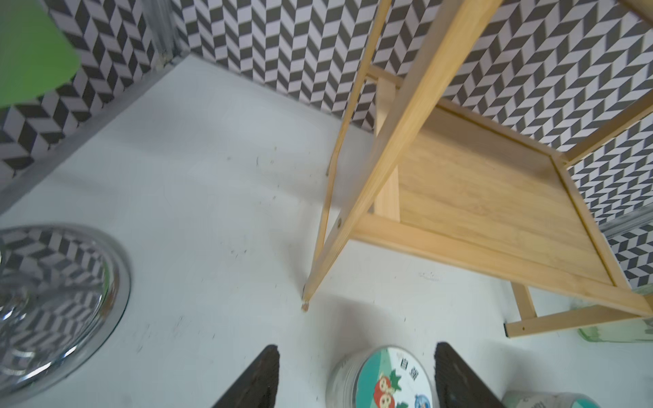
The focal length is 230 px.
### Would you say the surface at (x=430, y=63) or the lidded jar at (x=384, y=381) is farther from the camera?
lidded jar at (x=384, y=381)

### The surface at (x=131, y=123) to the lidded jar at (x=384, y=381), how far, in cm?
46.2

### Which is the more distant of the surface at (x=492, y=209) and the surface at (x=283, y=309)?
surface at (x=283, y=309)

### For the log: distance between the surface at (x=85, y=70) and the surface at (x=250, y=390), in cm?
50.0

